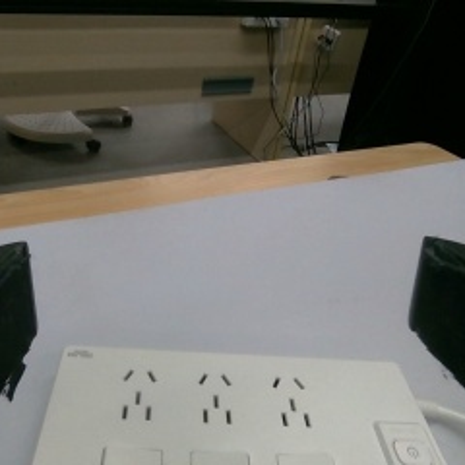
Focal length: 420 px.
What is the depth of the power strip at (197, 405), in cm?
24.2
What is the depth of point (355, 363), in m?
0.27
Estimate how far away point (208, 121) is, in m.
2.21
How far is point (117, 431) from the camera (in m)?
0.22
